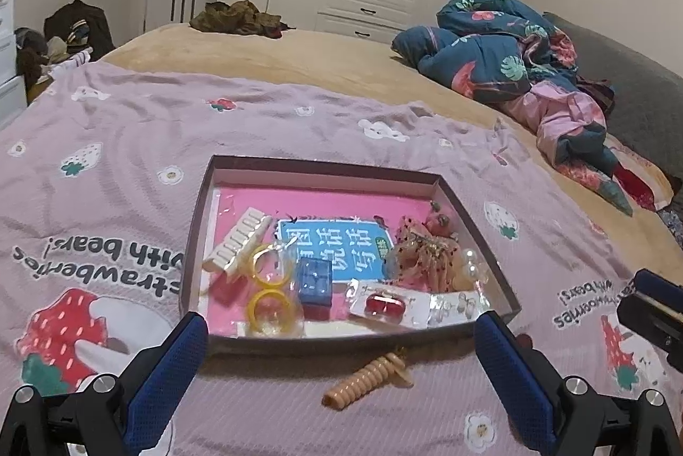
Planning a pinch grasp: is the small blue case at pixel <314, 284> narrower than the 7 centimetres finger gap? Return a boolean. true
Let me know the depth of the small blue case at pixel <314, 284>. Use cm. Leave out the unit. 26.9
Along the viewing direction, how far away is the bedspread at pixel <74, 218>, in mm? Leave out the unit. 267
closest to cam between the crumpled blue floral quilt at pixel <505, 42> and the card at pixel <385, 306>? card
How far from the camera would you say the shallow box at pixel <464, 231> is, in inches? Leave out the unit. 15.0
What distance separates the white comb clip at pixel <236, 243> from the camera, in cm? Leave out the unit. 26.5
